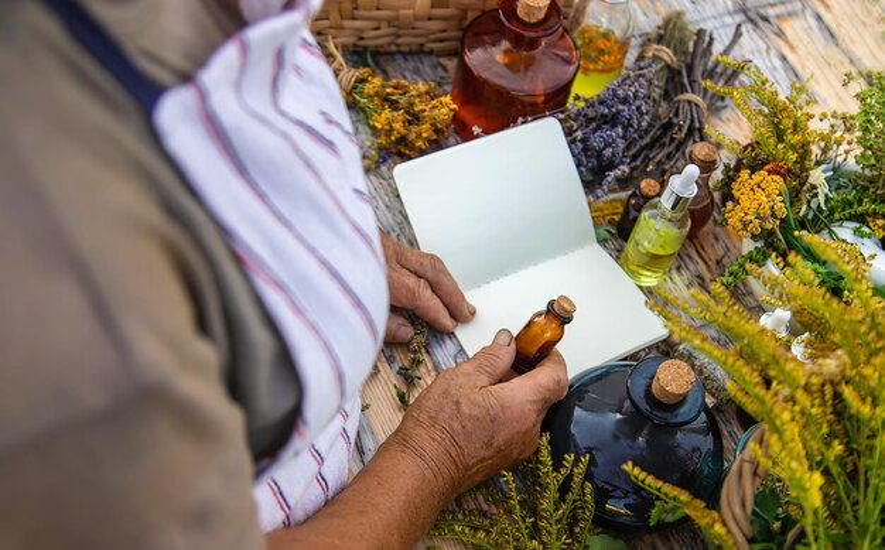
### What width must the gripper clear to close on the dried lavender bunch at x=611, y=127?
approx. 0.065 m

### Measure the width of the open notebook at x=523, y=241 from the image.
approx. 0.159 m

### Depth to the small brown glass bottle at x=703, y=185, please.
approx. 1.036 m

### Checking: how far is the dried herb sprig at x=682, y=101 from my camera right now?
approx. 1.106 m

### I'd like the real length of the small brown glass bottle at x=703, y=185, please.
approx. 0.080 m

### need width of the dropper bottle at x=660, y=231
approx. 0.041 m

